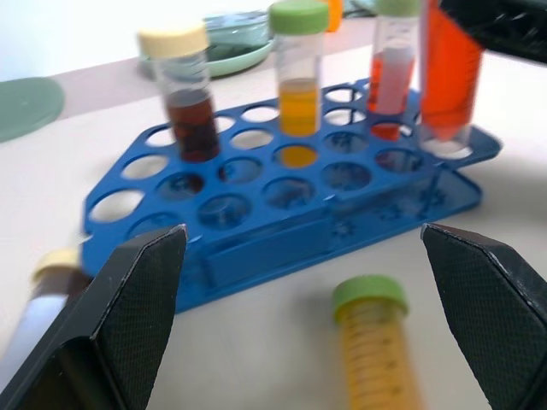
**Question:** Compute the depth of the yellow tube at pixel x=299, y=95 in camera coordinates. Use centimeters. Number only.
**Answer:** 21.2

**Question:** Which of these two is further from the camera: the spot at pixel x=356, y=256, the pale-capped dark tube at pixel x=47, y=277?
**Answer:** spot at pixel x=356, y=256

**Question:** Q: distance between the dark red tube at pixel x=190, y=102 and the pinkish-red tube at pixel x=392, y=81, in centimeters? Number only.
**Answer:** 13.6

**Question:** More than 36 cm between the camera and the pinkish-red tube at pixel x=392, y=81?
**Answer:** no

**Question:** How far would I have to move to get from the spot at pixel x=385, y=107 to the pale-capped dark tube at pixel x=47, y=277 in a straight line, in centimeters? Number only.
**Answer:** 23.2

